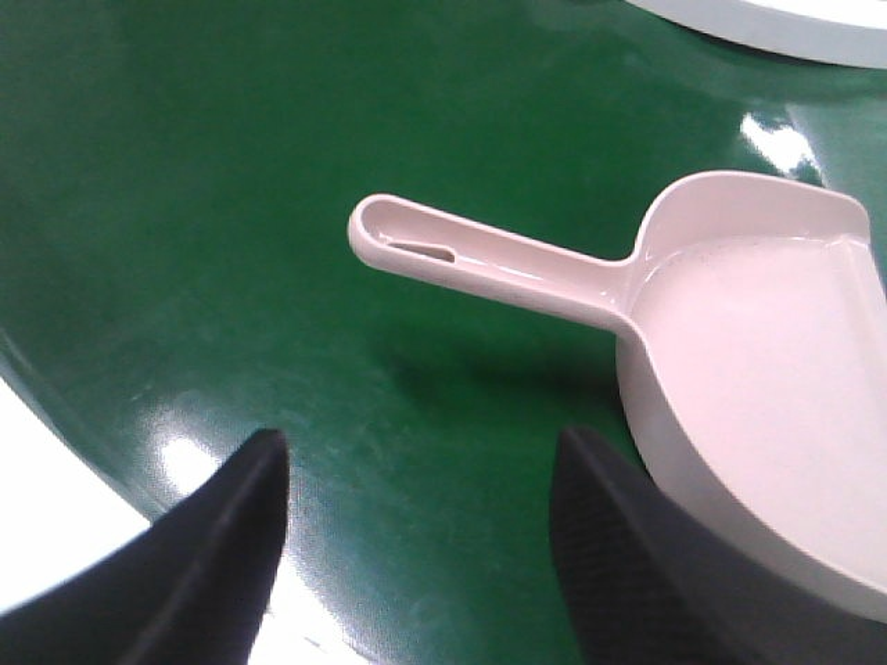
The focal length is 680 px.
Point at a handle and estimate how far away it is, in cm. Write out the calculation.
Pixel: (408, 238)
Edges: (349, 222), (622, 298)
Size in the image = √((622 − 349)² + (298 − 222)²) = 283 px
True size ≈ 11.9 cm
Distance from the camera = focal length × true size / size in the image = 680 × 11.9 / 283 = 28.6 cm
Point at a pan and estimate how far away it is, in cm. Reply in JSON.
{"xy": [743, 308], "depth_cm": 36.8}
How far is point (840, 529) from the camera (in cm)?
30.0
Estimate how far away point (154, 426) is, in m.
0.311
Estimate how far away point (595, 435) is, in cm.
11.3
